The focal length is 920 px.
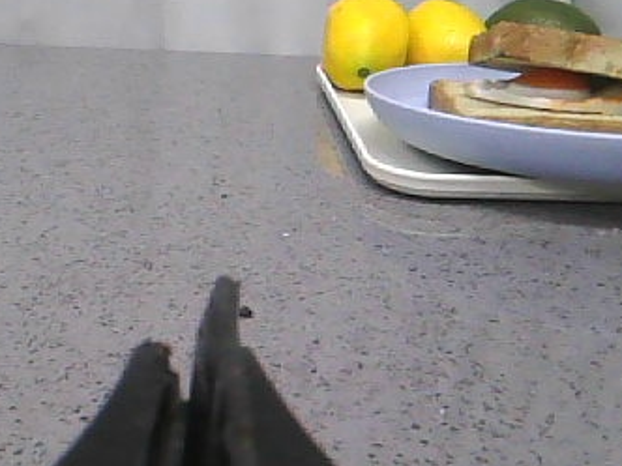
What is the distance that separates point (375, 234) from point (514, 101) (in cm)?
14.2

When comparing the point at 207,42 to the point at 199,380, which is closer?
the point at 199,380

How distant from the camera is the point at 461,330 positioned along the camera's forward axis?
0.347 meters

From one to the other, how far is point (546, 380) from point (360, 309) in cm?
7.1

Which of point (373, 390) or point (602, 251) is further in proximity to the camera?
point (602, 251)

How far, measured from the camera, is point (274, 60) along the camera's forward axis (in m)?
0.759

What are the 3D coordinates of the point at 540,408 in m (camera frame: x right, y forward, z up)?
(0.071, 0.303, -0.055)

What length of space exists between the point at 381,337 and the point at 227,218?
4.82 inches

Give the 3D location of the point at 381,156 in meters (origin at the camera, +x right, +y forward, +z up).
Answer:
(0.039, 0.523, 0.043)

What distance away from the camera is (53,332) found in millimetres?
319

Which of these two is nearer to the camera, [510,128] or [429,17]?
[510,128]

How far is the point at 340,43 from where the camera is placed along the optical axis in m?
0.638

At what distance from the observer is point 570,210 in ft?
1.558

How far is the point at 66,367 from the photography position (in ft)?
0.978

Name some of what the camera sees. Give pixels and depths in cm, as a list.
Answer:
- tray (407, 169): 50.0 cm
- plate (576, 148): 43.5 cm
- bread (613, 62): 48.8 cm

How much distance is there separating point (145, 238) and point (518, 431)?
182mm

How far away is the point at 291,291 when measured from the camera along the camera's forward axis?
364mm

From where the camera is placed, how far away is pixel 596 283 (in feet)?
1.298
